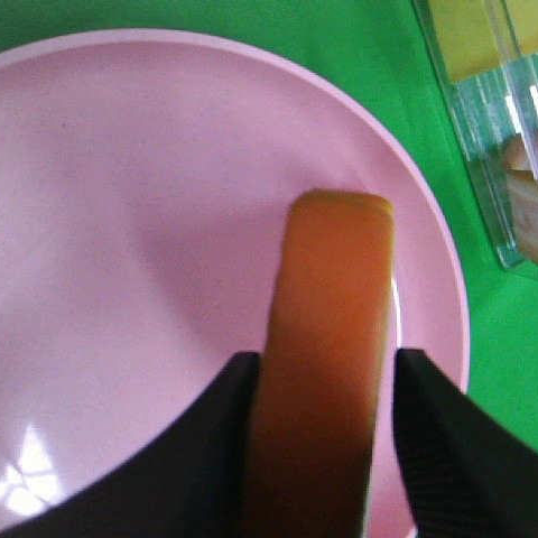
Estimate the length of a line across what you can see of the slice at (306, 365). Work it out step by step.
True span ≈ 2.1 cm
Edge pixels: (263, 360), (379, 375)
Span in pixels = √((379 − 263)² + (375 − 360)²) = 117 px
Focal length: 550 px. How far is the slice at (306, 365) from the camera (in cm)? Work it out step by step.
Depth = focal length × true span / span in pixels = 550 × 2.1 / 117 = 9.9 cm
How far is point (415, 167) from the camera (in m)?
0.197
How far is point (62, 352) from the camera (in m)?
0.166
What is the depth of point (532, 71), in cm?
26.4
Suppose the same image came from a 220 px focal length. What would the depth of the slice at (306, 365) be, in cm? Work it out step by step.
Depth = focal length × true span / span in pixels = 220 × 2.1 / 117 = 3.9 cm
